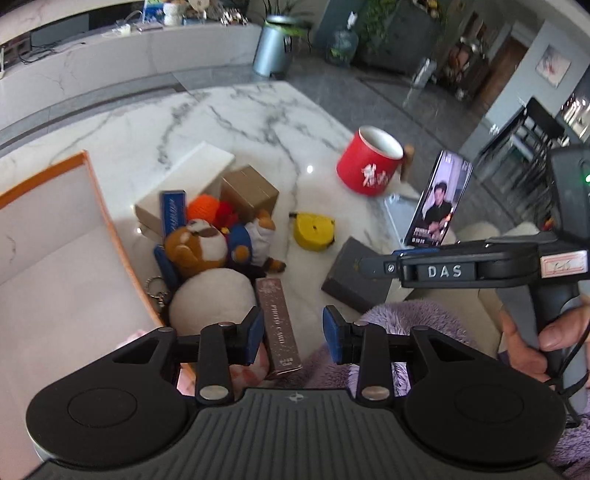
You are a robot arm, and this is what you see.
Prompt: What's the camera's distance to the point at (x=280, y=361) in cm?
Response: Roughly 21.5 centimeters from the viewpoint.

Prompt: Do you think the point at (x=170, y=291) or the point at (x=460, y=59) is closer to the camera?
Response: The point at (x=170, y=291), it seems.

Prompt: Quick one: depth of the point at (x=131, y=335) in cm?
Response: About 23.3 centimeters from the camera.

